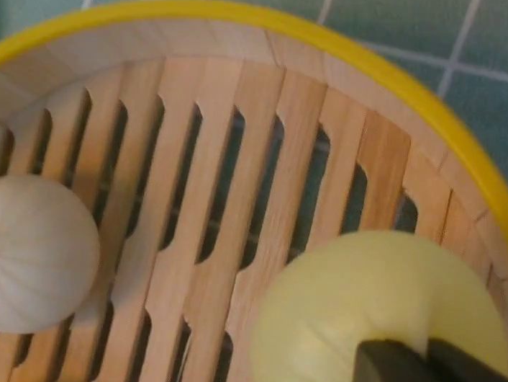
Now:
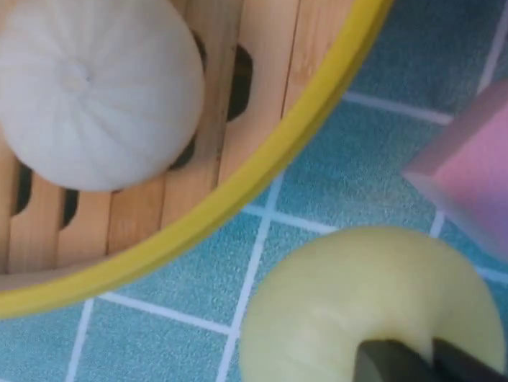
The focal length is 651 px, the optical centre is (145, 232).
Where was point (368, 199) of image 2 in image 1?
out of view
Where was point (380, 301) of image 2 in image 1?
moved
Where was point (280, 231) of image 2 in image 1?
out of view
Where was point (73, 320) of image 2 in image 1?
out of view
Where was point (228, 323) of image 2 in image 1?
out of view
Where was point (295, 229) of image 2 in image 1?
out of view
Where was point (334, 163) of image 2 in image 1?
out of view
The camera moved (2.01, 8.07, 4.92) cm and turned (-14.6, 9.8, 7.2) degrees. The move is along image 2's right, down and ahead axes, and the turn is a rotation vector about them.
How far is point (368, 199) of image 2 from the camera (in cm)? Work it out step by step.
Match in image 1: out of view, so can't triangulate
Depth by eye: about 19.8 cm
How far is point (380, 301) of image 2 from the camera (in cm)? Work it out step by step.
Match in image 1: it moved, so can't triangulate
Depth by eye: about 11.0 cm
